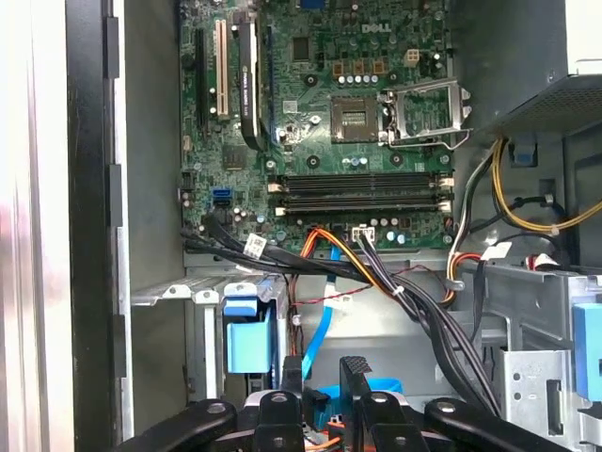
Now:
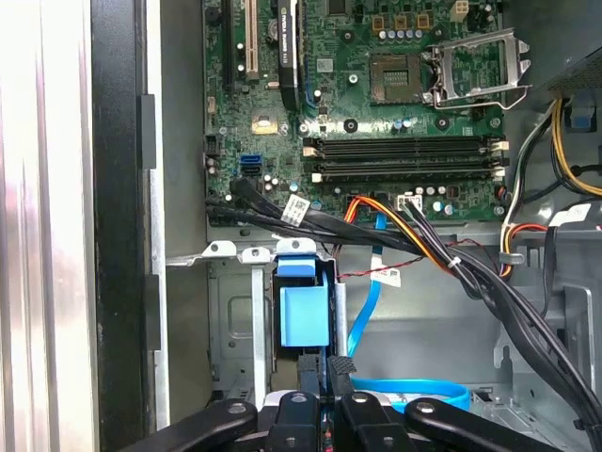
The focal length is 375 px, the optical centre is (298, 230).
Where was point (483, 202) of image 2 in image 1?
[433, 232]
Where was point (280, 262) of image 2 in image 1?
[228, 302]
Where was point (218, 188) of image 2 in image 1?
[193, 219]
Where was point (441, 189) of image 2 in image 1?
[394, 221]
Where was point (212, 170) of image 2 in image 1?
[186, 203]
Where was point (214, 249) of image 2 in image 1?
[173, 291]
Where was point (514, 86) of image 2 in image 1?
[458, 129]
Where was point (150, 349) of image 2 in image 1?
[117, 377]
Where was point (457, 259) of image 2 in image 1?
[400, 288]
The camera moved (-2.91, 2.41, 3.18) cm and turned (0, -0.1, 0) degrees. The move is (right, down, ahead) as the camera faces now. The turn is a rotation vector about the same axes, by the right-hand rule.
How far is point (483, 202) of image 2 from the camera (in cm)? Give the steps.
Same point in image 1: (433, 232)
Lens distortion: small
With the camera's turn undone = (433, 232) rotated by (0, 0.1, 0) degrees = (434, 232)
Parallax in x = 434 - 483 = -49 px
Pixels from centre = 434 - 298 = 136 px
Depth = (focal length * move right - pixels from centre * move ahead) / parallax = (375 * (-2.91) - 136 * 3.18) / (-49) = (-1091.25 - 432.48) / (-49) = -1523.73 / (-49) = 31.1 cm
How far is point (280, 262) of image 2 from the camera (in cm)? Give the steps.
Same point in image 1: (228, 302)
Lens distortion: small
With the camera's turn undone = (228, 302) rotated by (0, 0.1, 0) degrees = (229, 302)
Parallax in x = 229 - 280 = -51 px
Pixels from centre = 229 - 298 = -69 px
Depth = (focal length * move right - pixels from centre * move ahead) / parallax = (375 * (-2.91) - (-69) * 3.18) / (-51) = (-1091.25 - (-219.42)) / (-51) = -871.83 / (-51) = 17.1 cm
